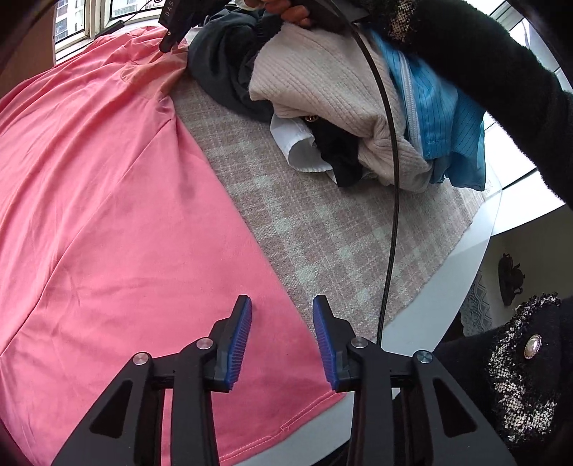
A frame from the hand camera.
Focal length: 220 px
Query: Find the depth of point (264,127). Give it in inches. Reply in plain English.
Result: Looking through the camera, point (264,127) is about 7.6 inches away.
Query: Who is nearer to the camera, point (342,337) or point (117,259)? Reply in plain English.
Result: Depth-wise, of point (342,337) and point (117,259), the nearer is point (342,337).
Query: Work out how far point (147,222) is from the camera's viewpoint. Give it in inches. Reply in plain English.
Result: The range from the camera to point (147,222) is 5.2 inches.
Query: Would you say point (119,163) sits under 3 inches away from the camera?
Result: No
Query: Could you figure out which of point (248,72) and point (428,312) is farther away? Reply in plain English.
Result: Of point (248,72) and point (428,312), the one farther from the camera is point (428,312).
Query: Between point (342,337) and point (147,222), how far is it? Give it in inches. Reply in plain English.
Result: The Euclidean distance from point (147,222) to point (342,337) measures 5.5 inches.
